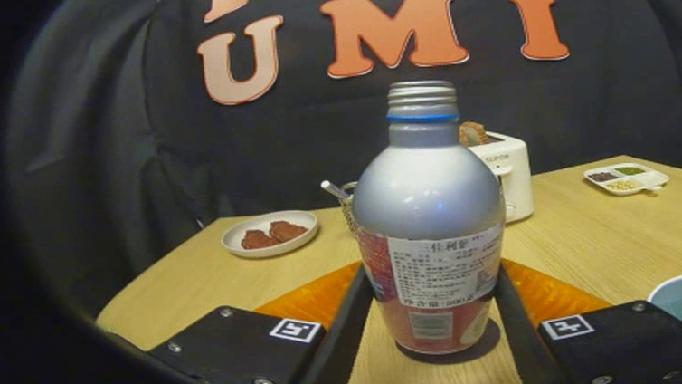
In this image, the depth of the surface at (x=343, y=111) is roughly 690mm.
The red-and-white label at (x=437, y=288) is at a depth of 102mm.
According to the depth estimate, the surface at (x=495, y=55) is 539mm from the camera.
